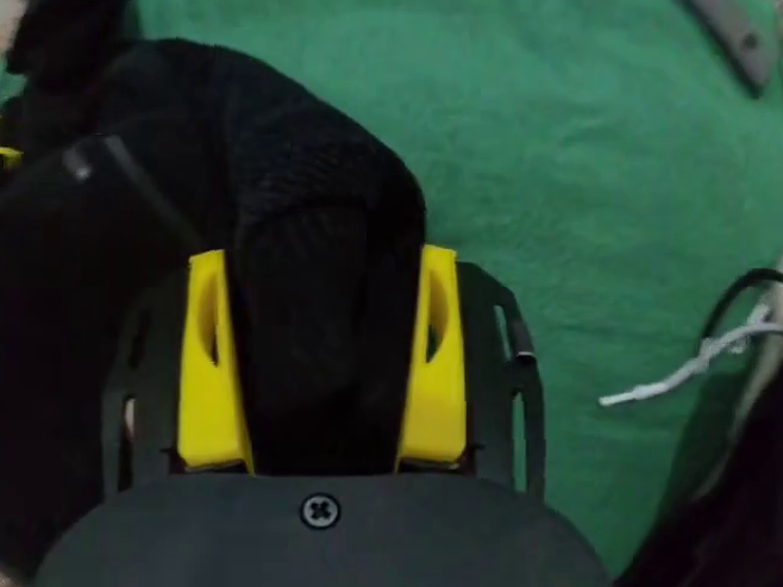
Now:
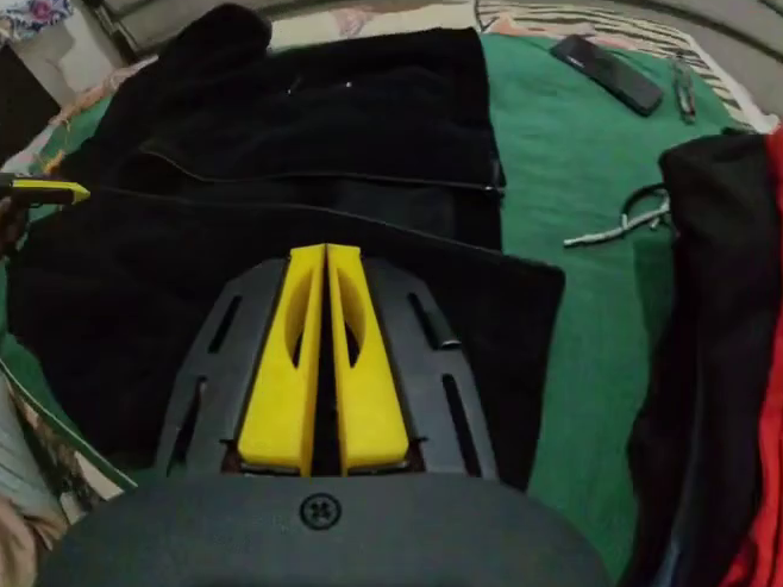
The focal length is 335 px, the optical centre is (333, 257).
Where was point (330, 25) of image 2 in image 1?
out of view
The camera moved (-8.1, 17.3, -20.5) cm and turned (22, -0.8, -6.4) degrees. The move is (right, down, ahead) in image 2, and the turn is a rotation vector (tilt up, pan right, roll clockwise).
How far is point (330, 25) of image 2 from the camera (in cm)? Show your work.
Same point in image 1: out of view, so can't triangulate
Depth ~ 80.9 cm
